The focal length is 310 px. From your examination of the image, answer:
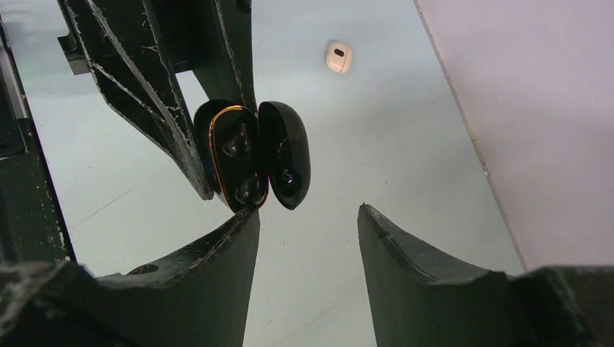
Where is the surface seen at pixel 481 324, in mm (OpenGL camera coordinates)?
(27, -24, -49)

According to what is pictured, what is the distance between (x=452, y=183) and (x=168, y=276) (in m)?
0.626

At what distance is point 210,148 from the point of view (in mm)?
126

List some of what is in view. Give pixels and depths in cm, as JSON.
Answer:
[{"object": "open case", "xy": [239, 155], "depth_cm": 12.9}]

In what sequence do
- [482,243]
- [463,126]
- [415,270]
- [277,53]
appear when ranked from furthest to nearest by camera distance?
[463,126] > [482,243] > [277,53] > [415,270]

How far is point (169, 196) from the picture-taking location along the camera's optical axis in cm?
41.0

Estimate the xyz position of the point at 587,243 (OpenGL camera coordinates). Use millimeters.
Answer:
(490, -120, -543)

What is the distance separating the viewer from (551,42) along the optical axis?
1.670ft

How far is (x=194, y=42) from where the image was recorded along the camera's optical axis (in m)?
0.163

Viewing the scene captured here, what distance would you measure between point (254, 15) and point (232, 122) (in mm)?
464

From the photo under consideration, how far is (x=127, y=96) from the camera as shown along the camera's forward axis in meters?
0.154

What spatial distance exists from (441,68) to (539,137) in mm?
235

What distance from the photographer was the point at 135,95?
141 millimetres

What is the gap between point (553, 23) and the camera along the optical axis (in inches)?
19.69

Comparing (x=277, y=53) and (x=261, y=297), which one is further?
(x=277, y=53)

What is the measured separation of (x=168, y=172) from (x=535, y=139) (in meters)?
0.628

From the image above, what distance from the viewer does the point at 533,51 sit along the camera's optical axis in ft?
1.748

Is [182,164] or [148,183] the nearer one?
[182,164]
